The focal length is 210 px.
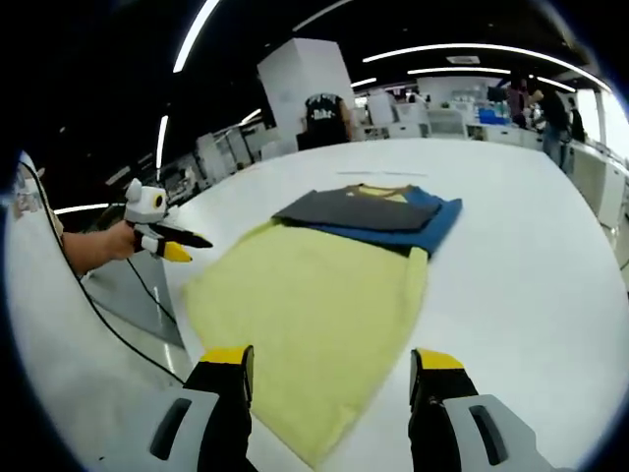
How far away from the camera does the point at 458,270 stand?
0.188 m

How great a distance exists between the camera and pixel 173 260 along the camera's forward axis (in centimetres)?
25.8

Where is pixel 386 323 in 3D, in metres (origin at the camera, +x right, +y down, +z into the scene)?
(0.054, 0.063, 0.167)

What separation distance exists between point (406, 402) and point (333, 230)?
260 mm

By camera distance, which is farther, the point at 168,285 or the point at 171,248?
the point at 168,285

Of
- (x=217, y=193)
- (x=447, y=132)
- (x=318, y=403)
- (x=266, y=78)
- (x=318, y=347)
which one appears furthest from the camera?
(x=266, y=78)

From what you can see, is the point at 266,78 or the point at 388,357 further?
the point at 266,78

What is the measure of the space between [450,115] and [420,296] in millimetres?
2285

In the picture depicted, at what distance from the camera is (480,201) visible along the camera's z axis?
281 millimetres

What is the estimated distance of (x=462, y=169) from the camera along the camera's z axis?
1.360 ft

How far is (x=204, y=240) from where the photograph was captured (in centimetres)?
35.3

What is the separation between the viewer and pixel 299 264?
0.278m

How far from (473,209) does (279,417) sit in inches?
14.45

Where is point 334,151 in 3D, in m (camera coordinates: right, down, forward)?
(0.052, -0.505, 0.989)

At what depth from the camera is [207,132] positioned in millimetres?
4101

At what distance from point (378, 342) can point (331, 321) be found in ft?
0.168

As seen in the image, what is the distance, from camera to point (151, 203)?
26.5 centimetres

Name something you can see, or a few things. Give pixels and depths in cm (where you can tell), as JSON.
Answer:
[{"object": "garment", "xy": [378, 211], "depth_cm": 33.0}, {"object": "black cable", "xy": [117, 334]}, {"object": "yellow cloth", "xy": [310, 295], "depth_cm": 22.4}]
